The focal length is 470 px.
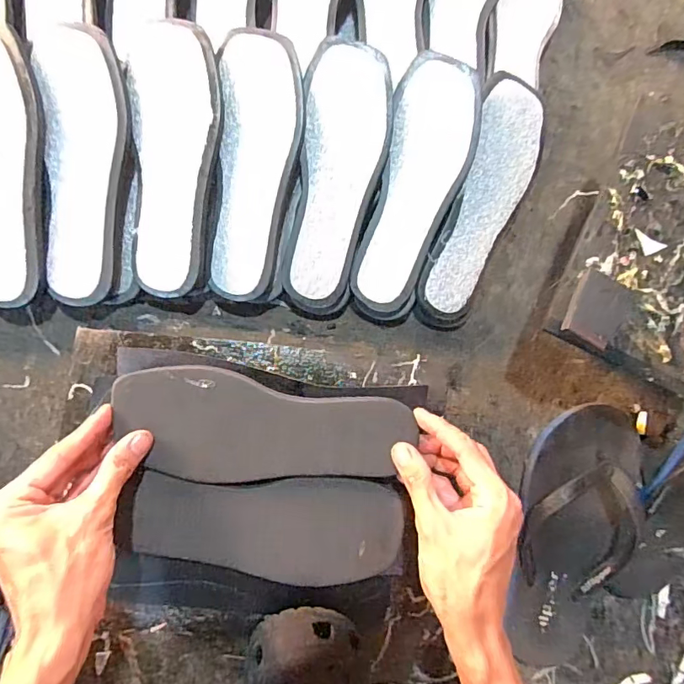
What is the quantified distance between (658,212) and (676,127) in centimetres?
8.4

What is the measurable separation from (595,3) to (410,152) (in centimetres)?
31.7

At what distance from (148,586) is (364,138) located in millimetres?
429

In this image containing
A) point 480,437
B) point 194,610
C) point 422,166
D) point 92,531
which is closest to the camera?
point 92,531

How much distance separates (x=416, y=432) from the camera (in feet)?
1.282

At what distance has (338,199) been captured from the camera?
1.435 feet

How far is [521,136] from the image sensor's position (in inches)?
17.99

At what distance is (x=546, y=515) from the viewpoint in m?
0.460

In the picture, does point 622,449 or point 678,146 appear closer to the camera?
point 678,146

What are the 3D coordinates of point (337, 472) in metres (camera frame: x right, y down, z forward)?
(-0.004, 0.112, 0.408)

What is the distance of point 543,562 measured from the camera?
0.472m

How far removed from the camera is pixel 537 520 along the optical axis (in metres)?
0.467

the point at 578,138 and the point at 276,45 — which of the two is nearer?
the point at 276,45

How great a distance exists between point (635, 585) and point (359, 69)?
588mm

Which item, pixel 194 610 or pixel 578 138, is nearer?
pixel 194 610

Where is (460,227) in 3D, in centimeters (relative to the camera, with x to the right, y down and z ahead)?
(11.5, -11.2, 46.0)

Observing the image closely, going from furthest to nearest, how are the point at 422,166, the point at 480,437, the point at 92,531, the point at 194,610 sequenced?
1. the point at 480,437
2. the point at 422,166
3. the point at 194,610
4. the point at 92,531

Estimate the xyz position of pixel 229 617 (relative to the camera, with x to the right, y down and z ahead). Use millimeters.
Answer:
(-95, 232, 398)

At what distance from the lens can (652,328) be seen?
405 mm

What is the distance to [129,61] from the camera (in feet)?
1.350

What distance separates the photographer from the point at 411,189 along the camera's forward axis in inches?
17.50

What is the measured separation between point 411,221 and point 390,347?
0.127 metres

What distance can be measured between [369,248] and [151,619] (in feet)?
1.224
